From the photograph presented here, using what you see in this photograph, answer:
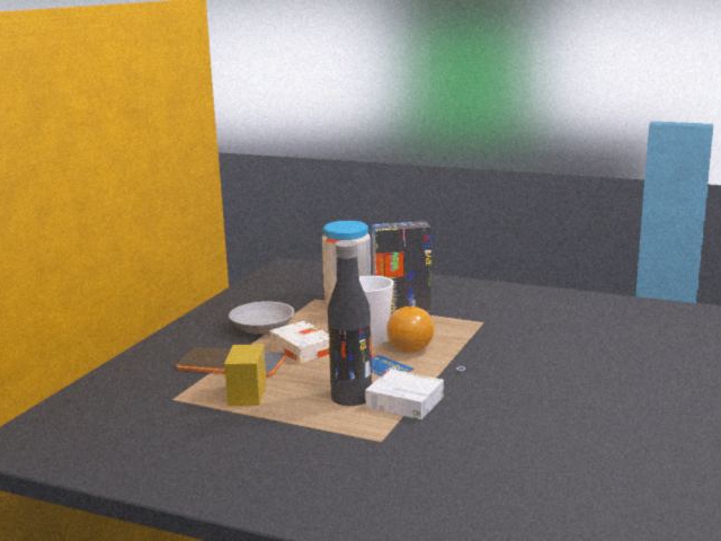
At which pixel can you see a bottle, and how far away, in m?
(349, 330), 1.227 m

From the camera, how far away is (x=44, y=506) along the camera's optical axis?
1.54 m

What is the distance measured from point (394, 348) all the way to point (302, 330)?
0.15 metres

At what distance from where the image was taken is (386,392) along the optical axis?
4.060ft

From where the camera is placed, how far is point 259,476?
109.8cm

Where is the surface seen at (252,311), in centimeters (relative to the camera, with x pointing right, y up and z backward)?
(-18.9, -7.2, -158.1)

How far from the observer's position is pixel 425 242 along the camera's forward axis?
1.52 m

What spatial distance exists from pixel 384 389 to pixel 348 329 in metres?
0.10

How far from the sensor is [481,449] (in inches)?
44.96

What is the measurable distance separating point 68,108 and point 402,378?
721 millimetres

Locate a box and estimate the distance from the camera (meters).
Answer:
[404, 393], 1.232 meters

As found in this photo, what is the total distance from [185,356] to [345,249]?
0.38m

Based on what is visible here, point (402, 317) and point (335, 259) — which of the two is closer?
point (402, 317)

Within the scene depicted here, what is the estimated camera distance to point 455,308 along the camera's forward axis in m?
1.62

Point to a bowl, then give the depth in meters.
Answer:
(261, 316), 1.580 meters

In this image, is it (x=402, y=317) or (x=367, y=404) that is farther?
(x=402, y=317)

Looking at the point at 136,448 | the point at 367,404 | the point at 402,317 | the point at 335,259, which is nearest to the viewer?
the point at 136,448

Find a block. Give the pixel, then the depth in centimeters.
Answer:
[246,375], 125.9 centimeters

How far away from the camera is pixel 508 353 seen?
1.42 m

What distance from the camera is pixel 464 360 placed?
140.3 cm

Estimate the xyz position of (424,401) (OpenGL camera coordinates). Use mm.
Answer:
(87, -179, -1219)
